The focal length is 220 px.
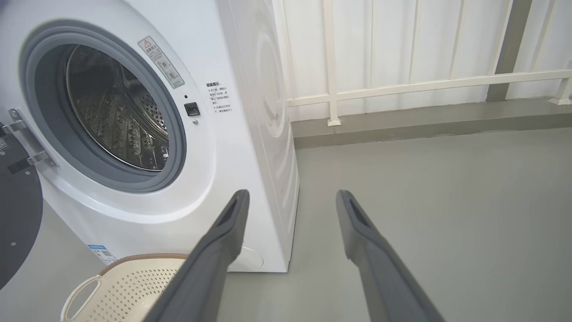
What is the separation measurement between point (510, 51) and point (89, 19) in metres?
1.351

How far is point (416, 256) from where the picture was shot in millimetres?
517

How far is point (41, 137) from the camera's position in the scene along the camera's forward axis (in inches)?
16.51

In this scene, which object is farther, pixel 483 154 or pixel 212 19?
pixel 483 154

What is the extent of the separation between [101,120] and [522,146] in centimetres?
140.0

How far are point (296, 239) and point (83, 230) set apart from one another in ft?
1.806

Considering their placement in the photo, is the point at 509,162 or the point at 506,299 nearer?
the point at 506,299

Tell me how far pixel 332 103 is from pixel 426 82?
1.352ft

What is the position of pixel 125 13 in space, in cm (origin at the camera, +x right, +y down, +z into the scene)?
(-21.7, -19.8, 28.6)

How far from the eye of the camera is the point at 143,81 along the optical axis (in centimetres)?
33.2

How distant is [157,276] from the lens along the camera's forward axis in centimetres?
52.7

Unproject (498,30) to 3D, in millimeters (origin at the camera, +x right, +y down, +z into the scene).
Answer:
(860, -519, 833)

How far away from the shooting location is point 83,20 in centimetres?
29.7

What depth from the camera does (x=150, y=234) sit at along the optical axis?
1.673 feet

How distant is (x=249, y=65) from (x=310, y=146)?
2.380 feet

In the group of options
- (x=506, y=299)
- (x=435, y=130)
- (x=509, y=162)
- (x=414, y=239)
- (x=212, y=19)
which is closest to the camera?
(x=212, y=19)

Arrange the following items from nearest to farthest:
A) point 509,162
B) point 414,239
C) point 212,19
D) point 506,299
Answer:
point 212,19 → point 506,299 → point 414,239 → point 509,162

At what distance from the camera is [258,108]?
1.230 ft

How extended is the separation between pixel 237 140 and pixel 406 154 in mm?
783

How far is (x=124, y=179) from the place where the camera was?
1.558 feet

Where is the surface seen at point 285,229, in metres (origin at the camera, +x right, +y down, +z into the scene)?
(0.001, 0.169, 0.523)

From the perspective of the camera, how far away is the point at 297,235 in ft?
2.077

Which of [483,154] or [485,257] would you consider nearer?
[485,257]
